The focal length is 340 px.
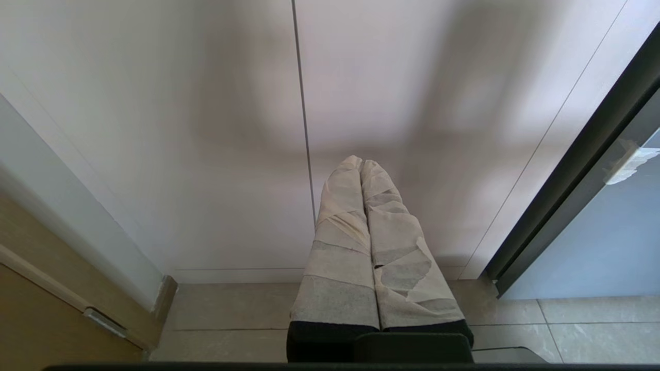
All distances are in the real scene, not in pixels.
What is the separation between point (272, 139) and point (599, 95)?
57.9 cm

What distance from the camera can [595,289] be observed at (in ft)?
3.33

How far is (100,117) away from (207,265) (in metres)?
0.56

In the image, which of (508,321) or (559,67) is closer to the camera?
(559,67)

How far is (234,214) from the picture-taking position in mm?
809

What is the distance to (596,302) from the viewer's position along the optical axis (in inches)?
41.05

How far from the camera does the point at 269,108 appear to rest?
57.6 cm

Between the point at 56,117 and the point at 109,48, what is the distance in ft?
0.61

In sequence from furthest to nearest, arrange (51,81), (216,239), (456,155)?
(216,239)
(456,155)
(51,81)

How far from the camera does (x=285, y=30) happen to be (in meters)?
0.47

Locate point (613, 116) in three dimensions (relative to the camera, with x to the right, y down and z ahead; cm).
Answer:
(50.8, -13.0, 59.3)

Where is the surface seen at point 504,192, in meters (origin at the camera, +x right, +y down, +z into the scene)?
(0.402, 0.009, 0.769)

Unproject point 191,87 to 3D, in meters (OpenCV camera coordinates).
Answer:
(-0.222, -0.163, 0.538)

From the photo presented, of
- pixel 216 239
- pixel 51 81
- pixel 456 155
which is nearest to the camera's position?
pixel 51 81

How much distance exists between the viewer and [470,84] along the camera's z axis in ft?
1.80

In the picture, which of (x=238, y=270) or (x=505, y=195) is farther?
(x=238, y=270)

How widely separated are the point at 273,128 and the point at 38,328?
22.16 inches

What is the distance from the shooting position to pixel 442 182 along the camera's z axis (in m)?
0.74

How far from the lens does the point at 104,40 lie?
47.3cm

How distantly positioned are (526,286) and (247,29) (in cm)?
100.7

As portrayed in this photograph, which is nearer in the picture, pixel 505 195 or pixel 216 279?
pixel 505 195

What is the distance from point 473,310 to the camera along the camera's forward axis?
1047 mm

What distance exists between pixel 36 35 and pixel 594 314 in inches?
57.98
